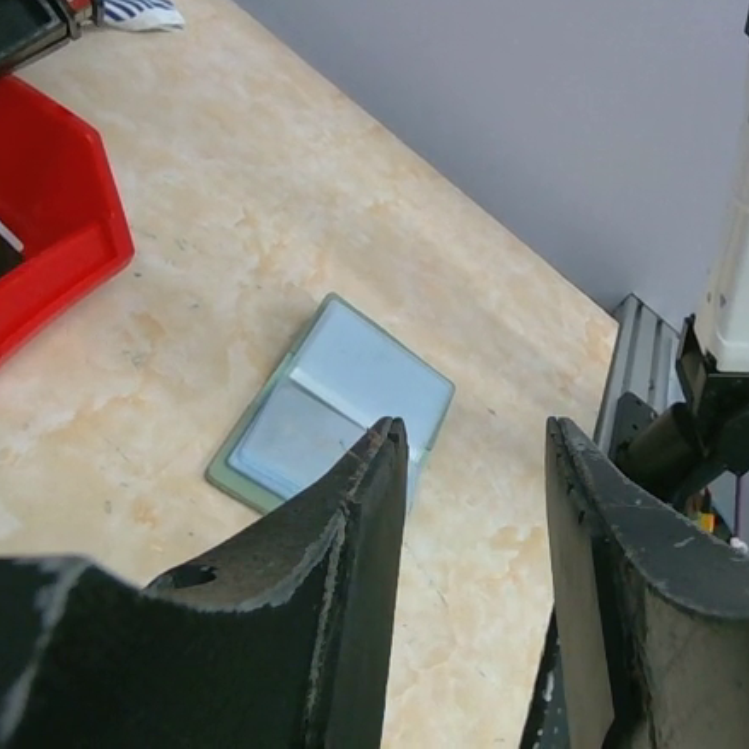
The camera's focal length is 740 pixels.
Looking at this frame, how far are the fingertips from the red bin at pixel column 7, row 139? [centimeters] Round it. Just the number. -> 32
